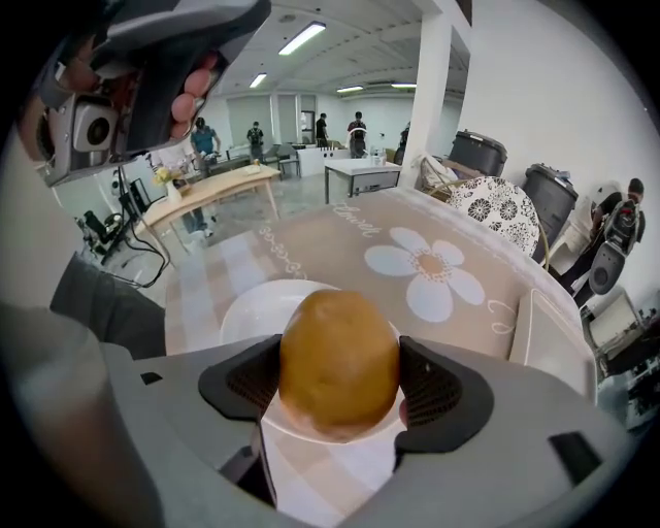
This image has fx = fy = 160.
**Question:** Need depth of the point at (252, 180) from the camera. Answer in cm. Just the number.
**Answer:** 113.8

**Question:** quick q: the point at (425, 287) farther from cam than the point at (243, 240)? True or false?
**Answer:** False

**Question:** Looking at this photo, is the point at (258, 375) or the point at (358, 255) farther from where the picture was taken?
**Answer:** point at (358, 255)

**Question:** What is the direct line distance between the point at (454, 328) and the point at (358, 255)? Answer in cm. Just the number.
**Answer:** 14.7

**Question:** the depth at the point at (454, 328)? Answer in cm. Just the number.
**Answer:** 13.7

